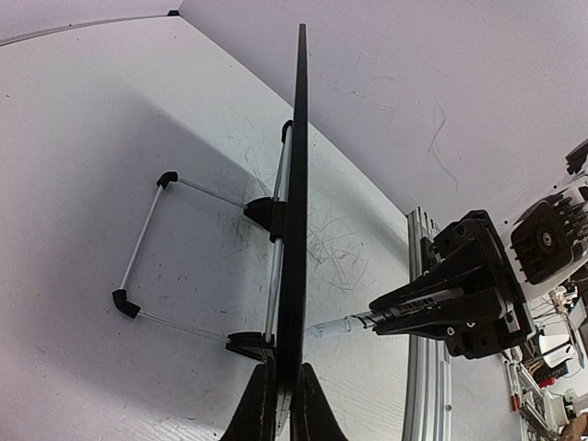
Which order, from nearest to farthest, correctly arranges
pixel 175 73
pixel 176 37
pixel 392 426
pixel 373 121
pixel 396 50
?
pixel 392 426
pixel 175 73
pixel 176 37
pixel 396 50
pixel 373 121

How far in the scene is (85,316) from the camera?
18.8cm

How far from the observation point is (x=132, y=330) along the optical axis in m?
0.208

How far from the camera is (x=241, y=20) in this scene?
58.1cm

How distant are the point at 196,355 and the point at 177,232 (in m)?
0.118

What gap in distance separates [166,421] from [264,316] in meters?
0.141

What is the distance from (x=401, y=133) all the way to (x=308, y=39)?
282 millimetres

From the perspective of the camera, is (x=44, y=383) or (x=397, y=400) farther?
(x=397, y=400)

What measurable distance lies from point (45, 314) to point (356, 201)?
50.6 centimetres

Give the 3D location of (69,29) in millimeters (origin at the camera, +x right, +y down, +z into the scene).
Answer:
(-333, -283, 322)

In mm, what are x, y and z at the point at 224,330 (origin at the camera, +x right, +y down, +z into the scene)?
(-61, 97, 261)

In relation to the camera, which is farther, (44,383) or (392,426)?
(392,426)

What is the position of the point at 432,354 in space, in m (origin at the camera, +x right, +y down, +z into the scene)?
(0.220, 0.213, 0.433)

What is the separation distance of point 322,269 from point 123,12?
1.925 ft

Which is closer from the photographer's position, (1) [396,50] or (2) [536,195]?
(1) [396,50]

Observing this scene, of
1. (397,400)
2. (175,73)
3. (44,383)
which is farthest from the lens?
(175,73)

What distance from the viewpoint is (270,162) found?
0.459 meters

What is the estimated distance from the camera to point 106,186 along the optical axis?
0.846ft

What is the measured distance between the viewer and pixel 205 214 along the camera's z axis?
12.68 inches

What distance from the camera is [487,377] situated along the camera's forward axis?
54.0 cm

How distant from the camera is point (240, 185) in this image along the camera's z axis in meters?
0.384

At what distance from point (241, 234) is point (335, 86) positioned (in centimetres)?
42.9

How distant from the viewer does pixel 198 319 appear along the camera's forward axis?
0.251 metres
